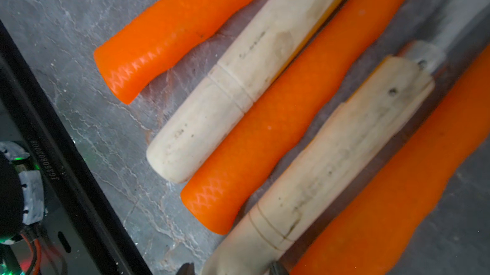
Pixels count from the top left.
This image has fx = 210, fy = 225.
Prompt: Taking the orange handle at (182, 20) as the reference point, is the orange-handled sickle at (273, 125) to the right or to the left in the picture?
Response: Right.

Prompt: Along the camera's axes, how far is it from the orange handle at (182, 20) to the wooden handle at (363, 123) in each of left/right, up/down and forward/back? [cm]
Response: Right by 7.3 cm / down by 5.0 cm / back by 2.2 cm.

Prompt: The orange-handled sickle is the goal: which vertical direction on screen gets the orange handle at (182, 20) there?
Response: Down.

Prompt: Is the gripper's fingertip position past the orange-handled sickle after moving 5 cm forward?
Response: Yes.

